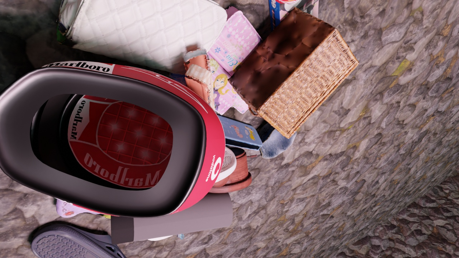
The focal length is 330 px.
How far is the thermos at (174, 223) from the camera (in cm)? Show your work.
Edges: (111, 228), (232, 207)
True size parallel to the image plane ≈ 25.4 cm
Size in the image = √((232 − 111)² + (228 − 207)²) = 123 px
Distance = focal length × true size / size in the image = 330 × 25.4 / 123 = 68.1 cm
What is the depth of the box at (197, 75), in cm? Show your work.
Edges: (204, 49), (208, 104)
True size parallel to the image plane ≈ 9.1 cm
Size in the image = √((208 − 204)² + (104 − 49)²) = 55 px
Distance = focal length × true size / size in the image = 330 × 9.1 / 55 = 54.6 cm
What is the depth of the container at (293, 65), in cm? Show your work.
Edges: (334, 27), (253, 114)
True size parallel to the image plane ≈ 21.0 cm
Size in the image = √((334 − 253)² + (114 − 27)²) = 119 px
Distance = focal length × true size / size in the image = 330 × 21.0 / 119 = 58.2 cm
